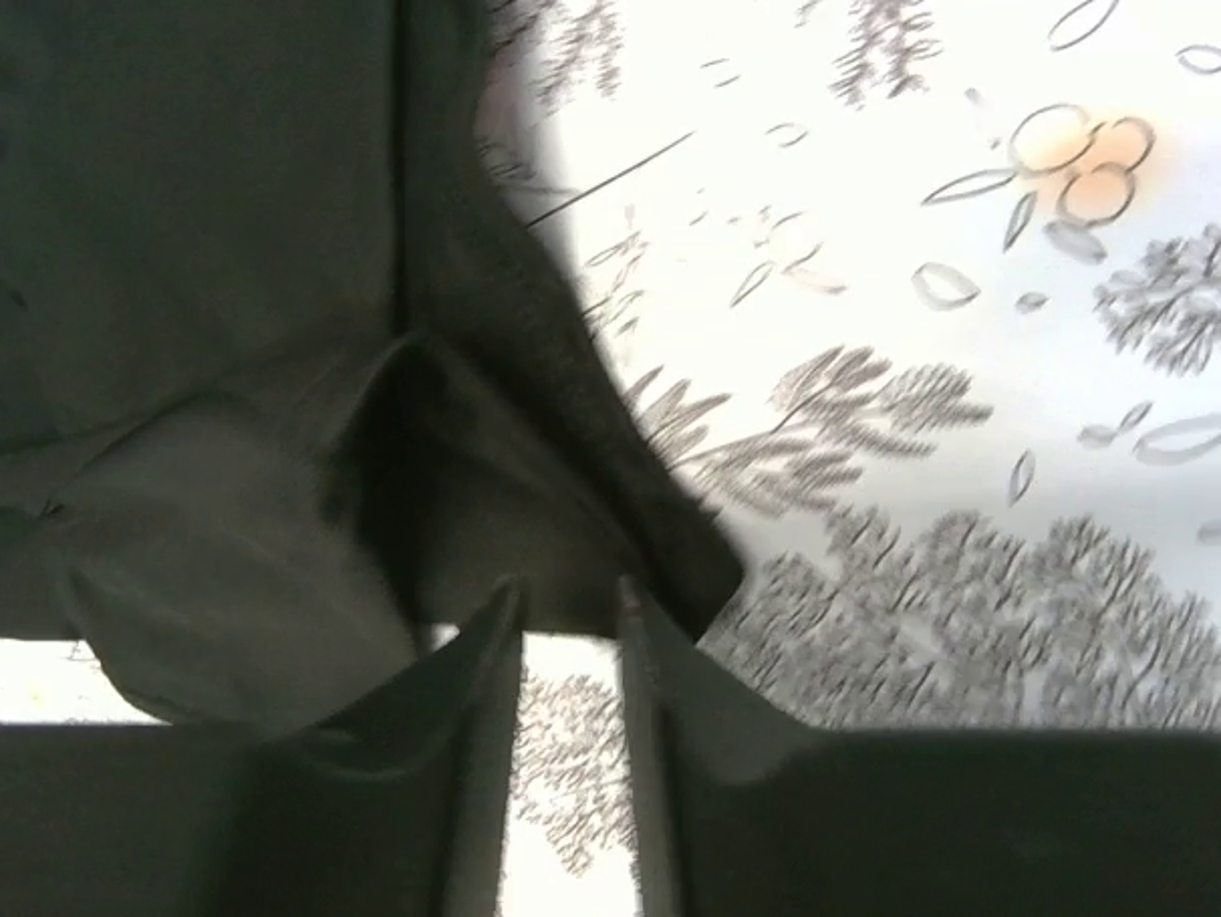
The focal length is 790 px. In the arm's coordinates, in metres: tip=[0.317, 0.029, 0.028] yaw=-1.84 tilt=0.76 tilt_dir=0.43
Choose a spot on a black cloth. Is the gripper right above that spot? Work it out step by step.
Black cloth: pixel (275, 394)
Spot straight below the gripper: (610, 566)
Offset right in the image ≈ -0.088 m
Offset up in the image ≈ 0.029 m
Image right, in the arm's axes = (cos(yaw), sin(yaw)) = (cos(-1.84), sin(-1.84)) = (-0.266, -0.964)
Image up, in the arm's axes = (-sin(yaw), cos(yaw)) = (0.964, -0.266)
Move = offset right · image right + offset up · image up = -0.088 · (-0.266, -0.964) + 0.029 · (0.964, -0.266) = (0.051, 0.077) m
New position = tip + move = (0.317, 0.029) + (0.051, 0.077) = (0.368, 0.106) m
Length of the move = √(0.051² + 0.077²) = 0.092 m
Lined up (within 0.02 m)? 0.092 ≥ 0.02, so no
